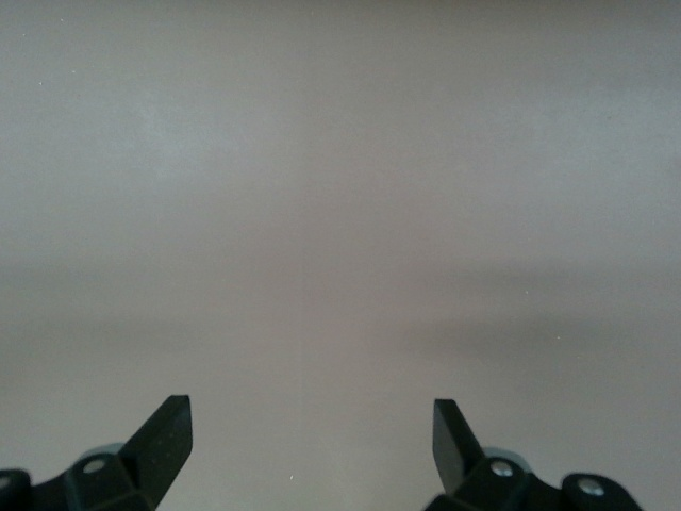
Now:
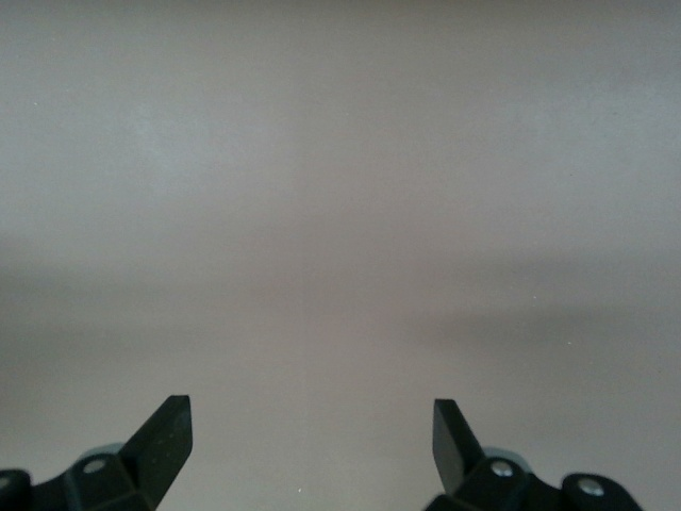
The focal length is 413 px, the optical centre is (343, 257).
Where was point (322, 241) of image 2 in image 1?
[323, 231]
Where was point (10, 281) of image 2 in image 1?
[6, 261]
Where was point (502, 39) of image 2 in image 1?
[505, 41]
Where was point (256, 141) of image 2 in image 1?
[262, 129]
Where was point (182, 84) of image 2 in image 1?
[190, 71]
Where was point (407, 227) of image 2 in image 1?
[406, 220]
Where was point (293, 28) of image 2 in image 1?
[302, 20]
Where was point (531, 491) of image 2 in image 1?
on the gripper
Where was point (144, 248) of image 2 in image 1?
[145, 232]
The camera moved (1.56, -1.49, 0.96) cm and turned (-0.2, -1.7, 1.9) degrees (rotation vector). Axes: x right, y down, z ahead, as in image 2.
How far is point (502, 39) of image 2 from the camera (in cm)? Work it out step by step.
Match in image 1: (505, 41)
Lens distortion: small
With the camera's turn undone = (505, 41) rotated by (0.2, 1.7, -1.9) degrees = (512, 31)
Shift in x = 512 - 502 = 10 px
Pixels from centre = 512 - 343 = 169 px
Depth = (focal length * move right - pixels from centre * move ahead) / shift = (413 * 1.56 - 169 * 0.96) / 10 = (644.28 - 162.24) / 10 = 482.04 / 10 = 48.2 cm
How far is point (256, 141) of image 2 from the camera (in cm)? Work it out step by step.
Match in image 1: (262, 129)
Lens distortion: small
With the camera's turn undone = (262, 129) rotated by (0.2, 1.7, -1.9) degrees = (270, 131)
Shift in x = 270 - 256 = 14 px
Pixels from centre = 270 - 343 = -73 px
Depth = (focal length * move right - pixels from centre * move ahead) / shift = (413 * 1.56 - (-73) * 0.96) / 14 = (644.28 - (-70.08)) / 14 = 714.36 / 14 = 51.0 cm
